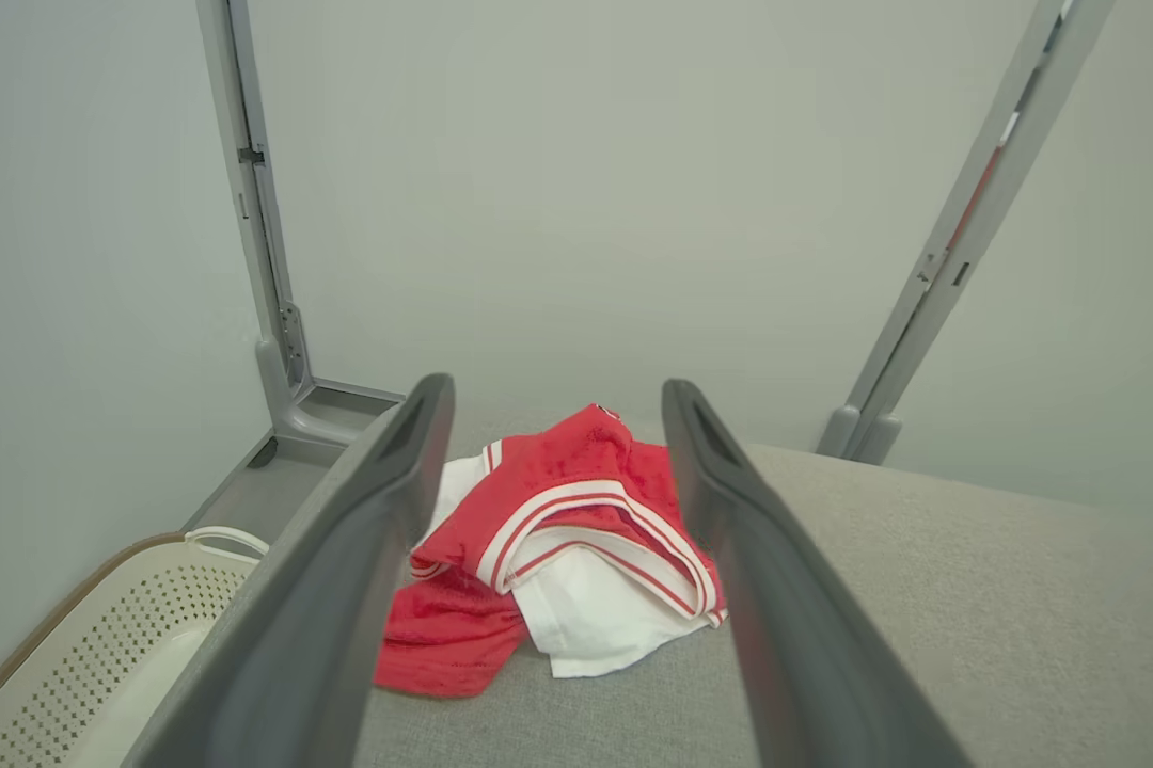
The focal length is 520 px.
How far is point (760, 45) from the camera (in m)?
0.615
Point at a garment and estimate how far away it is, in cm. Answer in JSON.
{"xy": [558, 558], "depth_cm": 33.9}
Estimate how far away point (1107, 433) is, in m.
0.765
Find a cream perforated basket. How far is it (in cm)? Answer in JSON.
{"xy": [60, 710], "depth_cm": 49.5}
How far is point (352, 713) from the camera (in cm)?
6.4
